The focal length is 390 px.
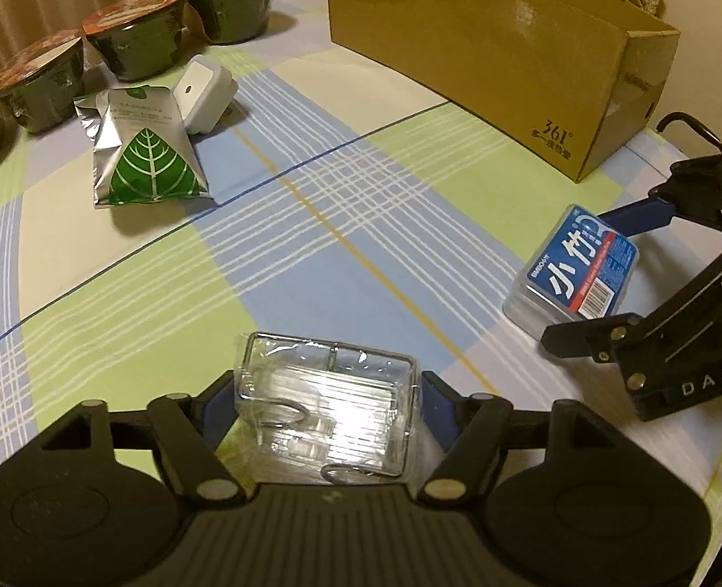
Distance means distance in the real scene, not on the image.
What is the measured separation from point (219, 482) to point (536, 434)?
0.252 feet

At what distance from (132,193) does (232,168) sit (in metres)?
0.079

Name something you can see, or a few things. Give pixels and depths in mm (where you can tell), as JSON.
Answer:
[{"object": "white plug adapter", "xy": [204, 93], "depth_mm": 261}, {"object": "silver leaf-print pouch", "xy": [147, 150], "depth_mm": 223}, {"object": "clear plastic-wrapped wire rack", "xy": [329, 400]}, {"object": "open cardboard box", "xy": [486, 51], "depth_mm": 255}]

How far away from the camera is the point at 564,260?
0.597 feet

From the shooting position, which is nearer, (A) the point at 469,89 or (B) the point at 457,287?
(B) the point at 457,287

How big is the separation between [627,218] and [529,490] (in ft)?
0.654

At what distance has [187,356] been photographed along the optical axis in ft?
0.610

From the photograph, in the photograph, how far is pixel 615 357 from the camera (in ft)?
0.426

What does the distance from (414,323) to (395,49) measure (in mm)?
293

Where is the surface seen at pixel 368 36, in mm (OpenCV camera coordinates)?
(13, -274, 352)

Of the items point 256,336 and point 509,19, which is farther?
point 509,19

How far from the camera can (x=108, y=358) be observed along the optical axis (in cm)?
18.3

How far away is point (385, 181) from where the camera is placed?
0.851 feet

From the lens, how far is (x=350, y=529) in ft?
0.173

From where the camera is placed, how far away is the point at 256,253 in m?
0.224

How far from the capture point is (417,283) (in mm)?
213

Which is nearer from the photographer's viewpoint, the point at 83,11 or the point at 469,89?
the point at 469,89

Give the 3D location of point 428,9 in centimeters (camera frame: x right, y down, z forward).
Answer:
(6.4, -24.4, 26.9)
